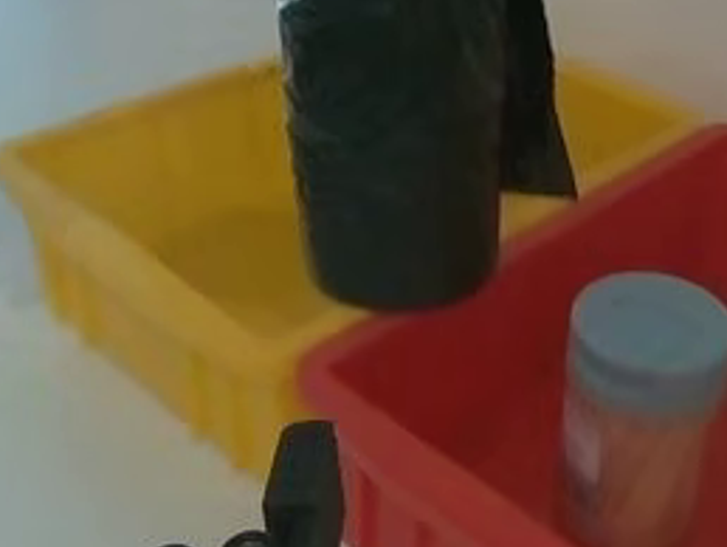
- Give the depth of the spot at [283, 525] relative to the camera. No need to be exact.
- About 15 cm
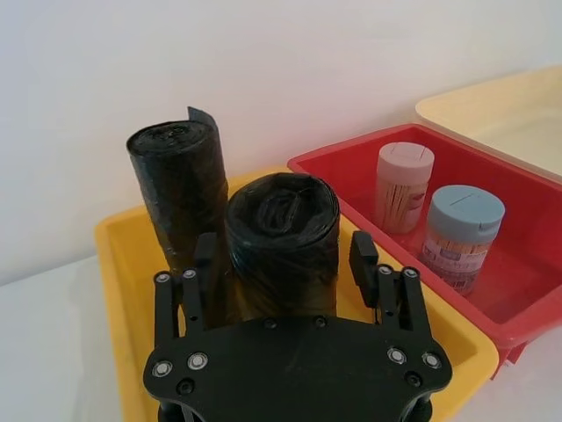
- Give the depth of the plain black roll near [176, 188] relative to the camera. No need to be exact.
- About 19 cm
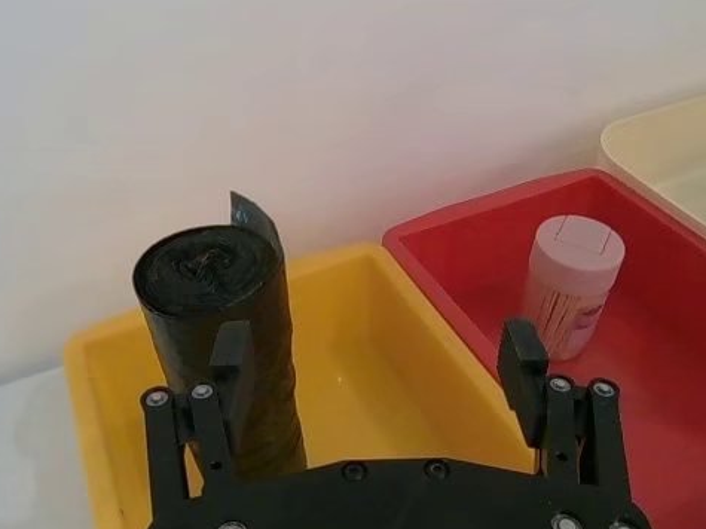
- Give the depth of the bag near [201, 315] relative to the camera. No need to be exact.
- About 18 cm
